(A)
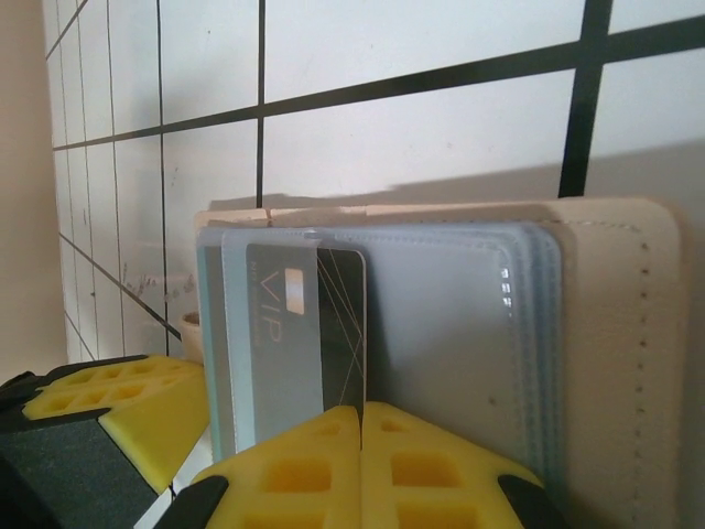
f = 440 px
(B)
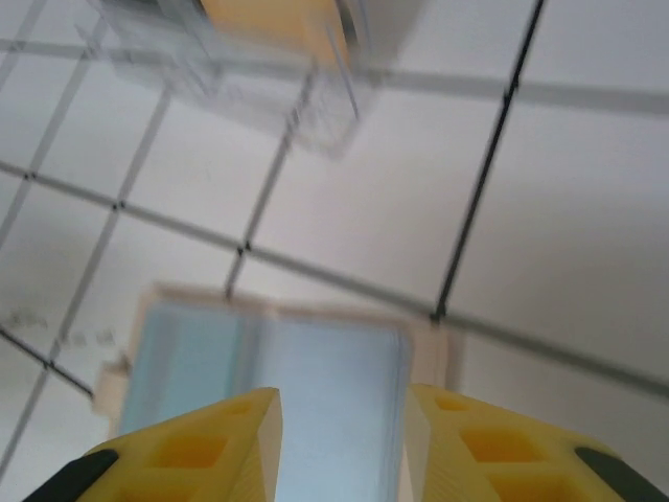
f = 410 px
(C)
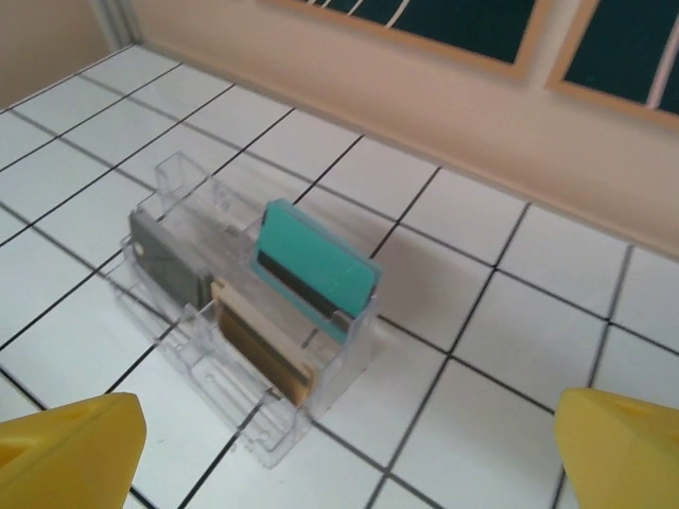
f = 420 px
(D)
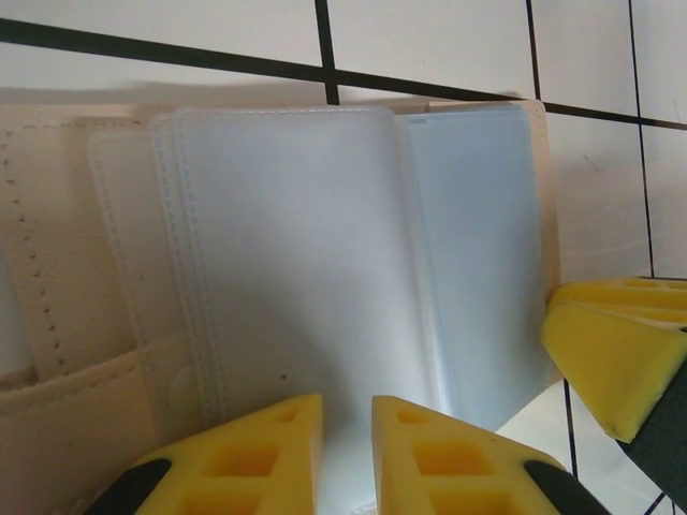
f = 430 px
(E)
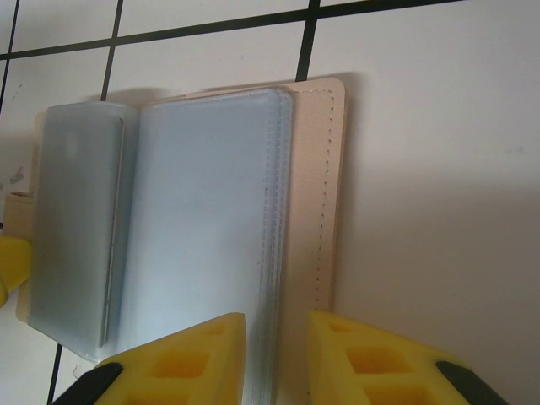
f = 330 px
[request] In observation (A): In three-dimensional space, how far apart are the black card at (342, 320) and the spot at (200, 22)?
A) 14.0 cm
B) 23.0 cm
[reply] A
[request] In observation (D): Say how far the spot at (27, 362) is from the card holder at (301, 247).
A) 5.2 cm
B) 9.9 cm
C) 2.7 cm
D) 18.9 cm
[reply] A
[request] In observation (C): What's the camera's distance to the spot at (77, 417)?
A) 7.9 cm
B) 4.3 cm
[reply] A
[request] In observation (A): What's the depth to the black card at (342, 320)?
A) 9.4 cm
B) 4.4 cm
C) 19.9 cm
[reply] A
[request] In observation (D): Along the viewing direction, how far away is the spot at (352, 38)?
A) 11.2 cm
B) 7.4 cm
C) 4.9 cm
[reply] A
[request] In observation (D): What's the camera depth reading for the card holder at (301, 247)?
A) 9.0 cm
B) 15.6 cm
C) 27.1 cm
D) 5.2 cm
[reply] A
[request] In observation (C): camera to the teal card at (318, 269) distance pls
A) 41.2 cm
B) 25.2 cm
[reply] B
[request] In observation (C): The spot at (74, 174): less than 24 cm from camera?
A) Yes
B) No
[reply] B
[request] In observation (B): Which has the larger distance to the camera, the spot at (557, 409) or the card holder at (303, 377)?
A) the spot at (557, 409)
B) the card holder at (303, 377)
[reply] B
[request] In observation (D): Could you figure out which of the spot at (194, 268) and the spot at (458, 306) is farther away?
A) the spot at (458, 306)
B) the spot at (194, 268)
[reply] A
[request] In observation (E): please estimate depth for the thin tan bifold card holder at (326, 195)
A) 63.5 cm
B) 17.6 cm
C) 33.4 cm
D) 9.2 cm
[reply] D
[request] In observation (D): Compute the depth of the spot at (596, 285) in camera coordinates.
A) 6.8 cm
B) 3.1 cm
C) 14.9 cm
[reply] C
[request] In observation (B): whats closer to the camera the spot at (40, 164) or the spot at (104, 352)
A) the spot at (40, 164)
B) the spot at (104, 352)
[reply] B
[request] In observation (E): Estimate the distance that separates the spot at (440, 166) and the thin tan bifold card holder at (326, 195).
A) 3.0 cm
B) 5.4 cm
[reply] A
